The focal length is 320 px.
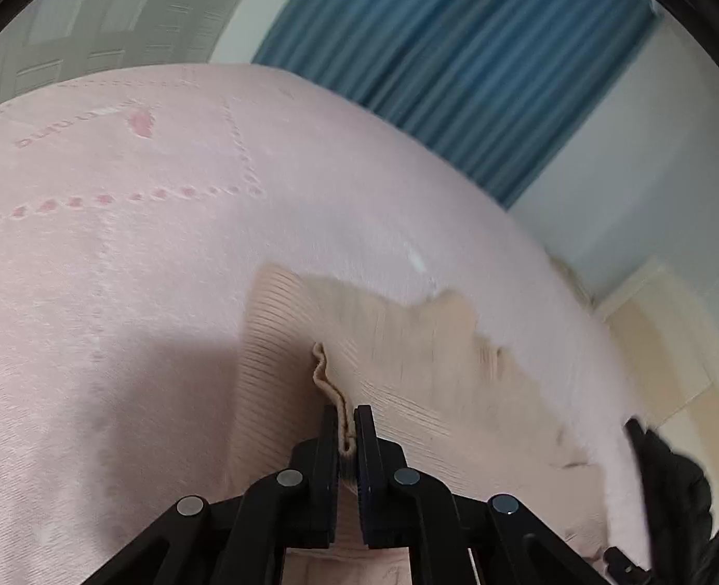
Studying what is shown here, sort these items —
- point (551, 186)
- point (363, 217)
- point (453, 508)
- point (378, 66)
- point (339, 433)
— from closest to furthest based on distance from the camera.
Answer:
point (453, 508) → point (339, 433) → point (363, 217) → point (378, 66) → point (551, 186)

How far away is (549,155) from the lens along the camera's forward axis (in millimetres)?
1658

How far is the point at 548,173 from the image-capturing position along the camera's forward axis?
172.8 cm

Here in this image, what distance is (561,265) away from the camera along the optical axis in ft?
4.323

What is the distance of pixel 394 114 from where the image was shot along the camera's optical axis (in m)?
1.683

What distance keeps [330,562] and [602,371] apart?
90.0 centimetres

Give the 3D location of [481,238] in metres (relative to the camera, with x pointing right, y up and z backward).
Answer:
(0.262, 0.119, -0.648)

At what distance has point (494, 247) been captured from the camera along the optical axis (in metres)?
0.676

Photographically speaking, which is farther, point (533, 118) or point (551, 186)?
point (551, 186)

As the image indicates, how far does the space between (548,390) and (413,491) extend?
14.94 inches

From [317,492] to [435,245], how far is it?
1.345 ft

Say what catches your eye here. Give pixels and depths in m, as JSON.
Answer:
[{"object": "sweater", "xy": [401, 366], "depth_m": 0.220}, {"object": "bedspread", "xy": [89, 283], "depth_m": 0.130}]

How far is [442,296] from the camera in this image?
323 mm

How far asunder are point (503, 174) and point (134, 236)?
208.4 cm

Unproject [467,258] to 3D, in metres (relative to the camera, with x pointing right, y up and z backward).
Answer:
(0.172, 0.058, -0.492)

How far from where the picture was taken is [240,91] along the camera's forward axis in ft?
1.745

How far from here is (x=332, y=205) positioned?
0.347 metres

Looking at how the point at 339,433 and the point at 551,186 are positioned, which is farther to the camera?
the point at 551,186
